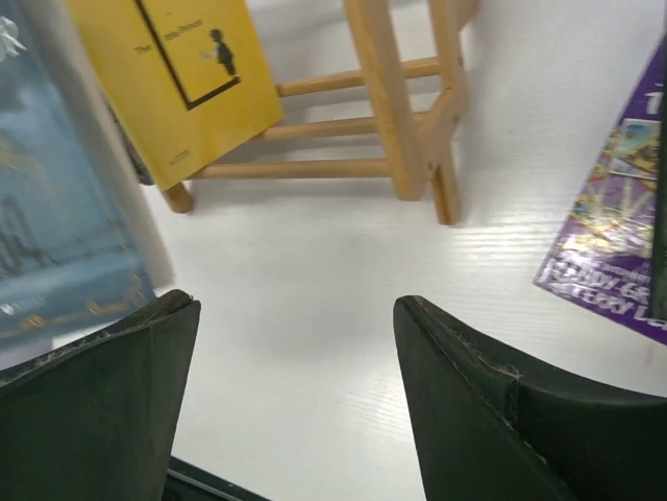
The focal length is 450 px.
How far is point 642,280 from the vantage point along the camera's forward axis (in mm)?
311

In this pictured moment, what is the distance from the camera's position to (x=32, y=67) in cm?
18.7

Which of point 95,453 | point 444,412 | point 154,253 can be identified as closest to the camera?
point 95,453

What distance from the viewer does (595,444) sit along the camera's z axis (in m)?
0.053

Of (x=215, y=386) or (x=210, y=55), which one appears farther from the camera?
(x=215, y=386)

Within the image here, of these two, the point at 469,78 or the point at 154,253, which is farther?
the point at 469,78

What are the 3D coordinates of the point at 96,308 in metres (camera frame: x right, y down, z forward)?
(-0.124, 0.030, 0.226)

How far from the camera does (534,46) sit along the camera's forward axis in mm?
376

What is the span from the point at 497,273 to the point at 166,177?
0.308m

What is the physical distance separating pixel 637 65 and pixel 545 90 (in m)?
0.060

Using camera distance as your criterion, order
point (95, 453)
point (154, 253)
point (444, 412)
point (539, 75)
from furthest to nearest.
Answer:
1. point (539, 75)
2. point (154, 253)
3. point (444, 412)
4. point (95, 453)

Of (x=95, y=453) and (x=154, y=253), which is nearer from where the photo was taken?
(x=95, y=453)

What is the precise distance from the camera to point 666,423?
0.150 ft

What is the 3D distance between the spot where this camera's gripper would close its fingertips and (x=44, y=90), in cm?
15.2

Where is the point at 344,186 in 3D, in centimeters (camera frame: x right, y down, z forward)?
(1.0, -6.5, 45.8)

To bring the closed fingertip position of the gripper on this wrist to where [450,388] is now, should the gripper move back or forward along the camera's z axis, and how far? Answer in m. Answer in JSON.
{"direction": "back", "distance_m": 0.050}

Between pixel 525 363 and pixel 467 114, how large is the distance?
1.144ft

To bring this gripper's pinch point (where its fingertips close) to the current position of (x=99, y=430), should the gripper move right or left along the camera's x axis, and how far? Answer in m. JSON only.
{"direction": "left", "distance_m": 0.028}

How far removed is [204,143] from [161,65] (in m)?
0.080

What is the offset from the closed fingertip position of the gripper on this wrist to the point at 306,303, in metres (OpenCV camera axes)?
(-0.015, 0.038, 0.324)

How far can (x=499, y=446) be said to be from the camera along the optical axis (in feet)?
0.246

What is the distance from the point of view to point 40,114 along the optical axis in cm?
19.3

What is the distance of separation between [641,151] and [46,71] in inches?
14.16

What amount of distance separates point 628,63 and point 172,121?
0.366 metres

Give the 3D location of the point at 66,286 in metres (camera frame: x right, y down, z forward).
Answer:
(-0.139, 0.019, 0.222)

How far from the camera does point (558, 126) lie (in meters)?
0.364

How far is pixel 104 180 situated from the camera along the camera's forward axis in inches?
8.13
